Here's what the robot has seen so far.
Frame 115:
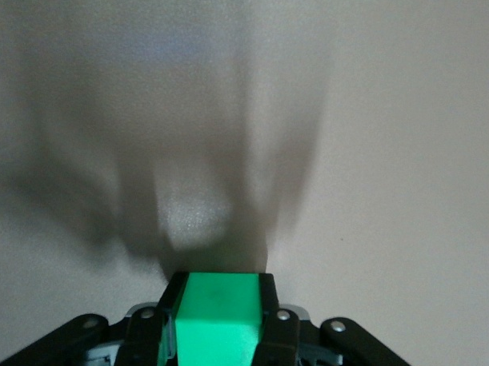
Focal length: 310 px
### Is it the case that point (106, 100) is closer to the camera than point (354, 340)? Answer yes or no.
no

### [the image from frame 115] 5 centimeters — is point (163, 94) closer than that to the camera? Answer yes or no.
no

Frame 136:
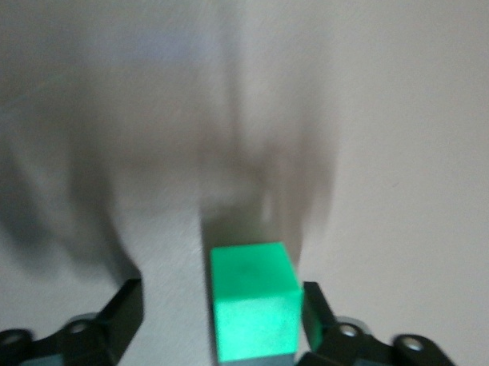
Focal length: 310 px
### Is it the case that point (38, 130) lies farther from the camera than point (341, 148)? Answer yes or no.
no

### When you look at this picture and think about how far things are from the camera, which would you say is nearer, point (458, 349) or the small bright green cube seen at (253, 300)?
The nearer one is the small bright green cube seen at (253, 300).

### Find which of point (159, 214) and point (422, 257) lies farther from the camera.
Point (422, 257) is farther.

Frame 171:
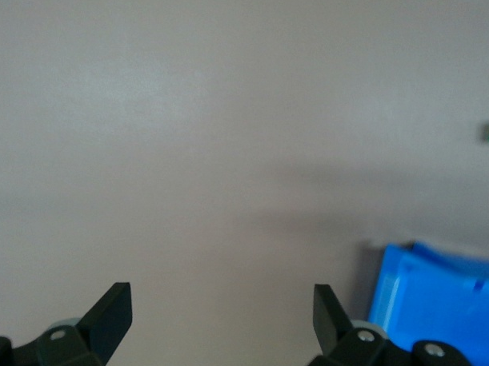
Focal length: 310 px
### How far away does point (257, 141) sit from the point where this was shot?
Around 54.9 centimeters.

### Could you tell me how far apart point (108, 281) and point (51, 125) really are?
About 30.0 centimeters.

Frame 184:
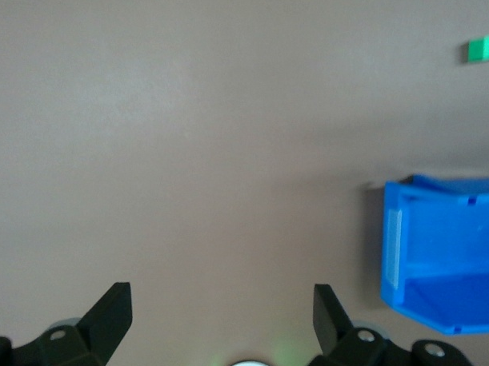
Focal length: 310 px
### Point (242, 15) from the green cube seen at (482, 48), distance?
roughly 41.0 centimeters

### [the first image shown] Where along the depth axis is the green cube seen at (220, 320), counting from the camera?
It's 11.8 centimeters away.

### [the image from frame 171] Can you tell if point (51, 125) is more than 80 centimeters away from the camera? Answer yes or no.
no

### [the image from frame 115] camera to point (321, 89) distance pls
13.6 centimeters, roughly.

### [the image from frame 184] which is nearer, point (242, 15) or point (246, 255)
Point (242, 15), it seems.

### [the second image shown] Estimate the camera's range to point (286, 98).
Point (286, 98) sits about 13.2 centimeters away.

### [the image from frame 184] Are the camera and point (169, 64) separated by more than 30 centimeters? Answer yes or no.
yes

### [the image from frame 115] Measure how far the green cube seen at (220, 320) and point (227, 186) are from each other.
Close to 5.7 centimeters.

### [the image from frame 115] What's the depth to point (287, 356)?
About 8.7 centimeters.

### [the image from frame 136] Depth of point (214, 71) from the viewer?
The camera is 12.4 centimeters from point (214, 71).

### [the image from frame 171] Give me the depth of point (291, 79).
About 53.3 centimeters.

